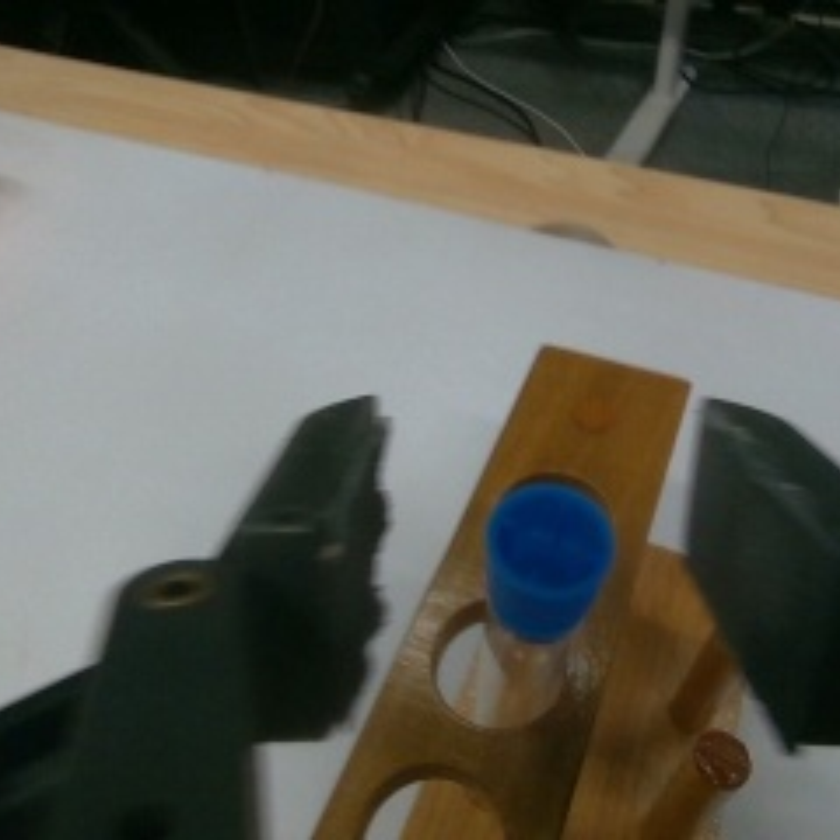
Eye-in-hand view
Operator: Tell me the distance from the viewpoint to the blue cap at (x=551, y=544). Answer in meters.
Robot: The depth is 0.097m.
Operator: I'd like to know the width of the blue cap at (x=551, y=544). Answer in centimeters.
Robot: 1.5cm or so.
